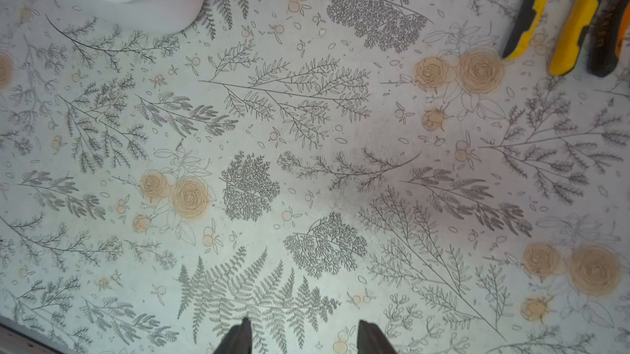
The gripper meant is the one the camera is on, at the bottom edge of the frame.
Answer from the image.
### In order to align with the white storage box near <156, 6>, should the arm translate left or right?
left

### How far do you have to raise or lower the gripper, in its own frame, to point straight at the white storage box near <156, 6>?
up: 13.1 cm

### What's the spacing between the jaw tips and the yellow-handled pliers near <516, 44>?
28.5 cm

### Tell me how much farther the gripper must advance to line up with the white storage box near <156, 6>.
20.4 cm

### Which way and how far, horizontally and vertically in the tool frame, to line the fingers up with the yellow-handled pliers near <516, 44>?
right: 18.6 cm and up: 10.3 cm

